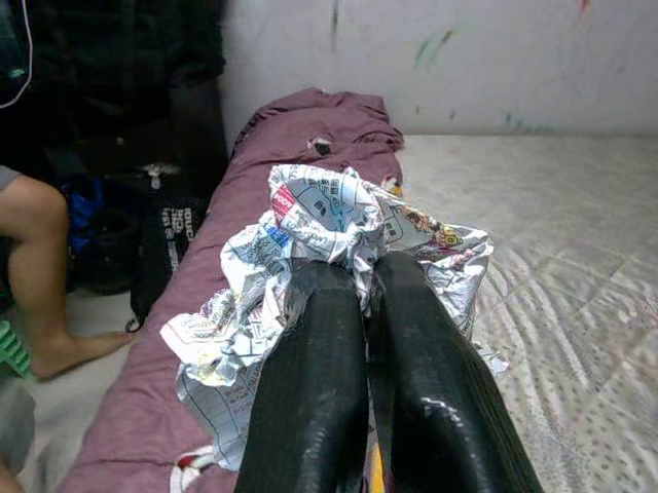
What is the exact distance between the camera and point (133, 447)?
0.47 m

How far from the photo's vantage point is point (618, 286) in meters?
0.71

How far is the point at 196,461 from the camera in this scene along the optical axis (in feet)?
1.46

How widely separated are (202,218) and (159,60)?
0.40m

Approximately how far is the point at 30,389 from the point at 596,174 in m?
1.53

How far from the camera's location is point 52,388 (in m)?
1.04

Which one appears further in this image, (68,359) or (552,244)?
(68,359)

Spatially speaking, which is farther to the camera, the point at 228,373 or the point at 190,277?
the point at 190,277

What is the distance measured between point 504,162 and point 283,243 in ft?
3.89

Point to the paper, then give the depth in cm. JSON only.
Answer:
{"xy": [329, 248], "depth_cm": 9.2}

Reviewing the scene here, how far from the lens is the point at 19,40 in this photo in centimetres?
93.5

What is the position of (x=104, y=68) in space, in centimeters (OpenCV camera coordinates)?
(-51.7, -40.4, 95.7)

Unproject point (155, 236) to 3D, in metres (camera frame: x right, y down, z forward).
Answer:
(-0.480, -0.019, 1.156)

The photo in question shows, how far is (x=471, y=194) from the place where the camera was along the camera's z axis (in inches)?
39.21

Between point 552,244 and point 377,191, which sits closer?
point 377,191

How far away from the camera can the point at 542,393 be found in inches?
21.28

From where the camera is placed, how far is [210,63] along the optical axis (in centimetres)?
104.6

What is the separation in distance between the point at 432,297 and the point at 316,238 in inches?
1.18
